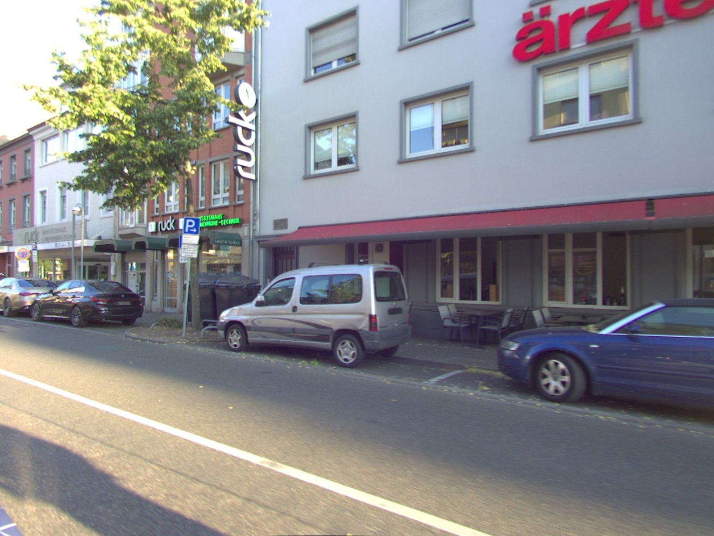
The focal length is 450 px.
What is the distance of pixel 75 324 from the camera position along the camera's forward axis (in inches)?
499

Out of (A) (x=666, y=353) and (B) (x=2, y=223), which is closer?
(A) (x=666, y=353)

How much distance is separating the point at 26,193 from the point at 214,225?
17999 mm

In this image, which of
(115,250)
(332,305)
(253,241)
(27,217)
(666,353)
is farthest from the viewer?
(27,217)

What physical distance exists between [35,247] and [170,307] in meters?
8.43

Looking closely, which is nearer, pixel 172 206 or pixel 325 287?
pixel 325 287

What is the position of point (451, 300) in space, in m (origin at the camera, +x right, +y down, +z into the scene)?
(2.41, 0.82, 11.63)

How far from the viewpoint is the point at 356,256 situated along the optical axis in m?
13.2

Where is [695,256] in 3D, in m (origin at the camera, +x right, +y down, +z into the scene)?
(6.50, -0.22, 9.12)

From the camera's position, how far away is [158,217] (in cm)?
1815

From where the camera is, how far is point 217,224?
52.5 feet

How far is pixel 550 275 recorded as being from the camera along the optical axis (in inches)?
412

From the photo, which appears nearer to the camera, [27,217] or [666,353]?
[666,353]

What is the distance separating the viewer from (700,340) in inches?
203

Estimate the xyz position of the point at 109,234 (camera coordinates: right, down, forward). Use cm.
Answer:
(-1181, -156, 2040)

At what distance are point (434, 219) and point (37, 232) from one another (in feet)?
70.0

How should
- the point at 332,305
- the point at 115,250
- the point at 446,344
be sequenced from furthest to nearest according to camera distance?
the point at 115,250 > the point at 446,344 > the point at 332,305

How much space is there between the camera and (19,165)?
86.9 ft

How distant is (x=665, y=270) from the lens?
9.13 m

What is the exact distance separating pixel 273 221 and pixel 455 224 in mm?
6838

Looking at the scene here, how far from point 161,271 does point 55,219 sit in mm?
10611

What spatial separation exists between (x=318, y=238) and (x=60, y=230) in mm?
16363

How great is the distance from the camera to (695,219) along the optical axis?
739cm
